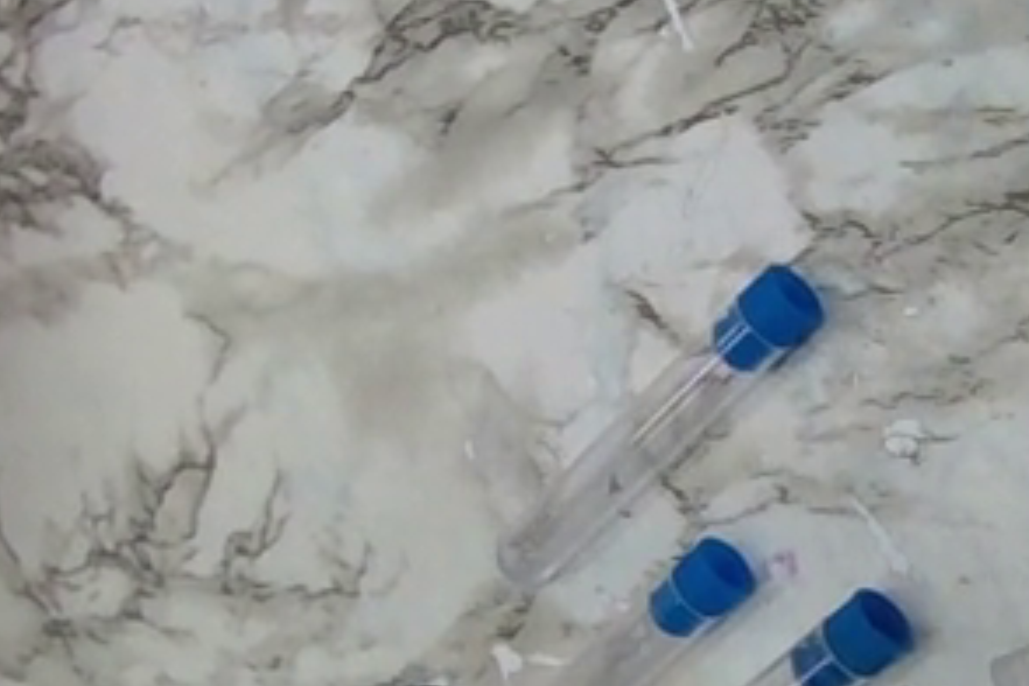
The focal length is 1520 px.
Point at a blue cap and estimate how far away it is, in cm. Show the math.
Pixel: (775, 316)
Edges: (727, 363), (806, 283)
Span in pixels = √((806 − 727)² + (363 − 283)²) = 112 px
Physical span ≈ 1.9 cm
Distance from the camera = focal length × physical span ÷ span in pixels = 1520 × 1.9 ÷ 112 = 25.8 cm
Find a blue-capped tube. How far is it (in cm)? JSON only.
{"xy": [855, 645], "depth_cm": 25.4}
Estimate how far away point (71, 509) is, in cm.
39.2
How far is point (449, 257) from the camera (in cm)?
31.2
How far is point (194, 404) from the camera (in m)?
0.360
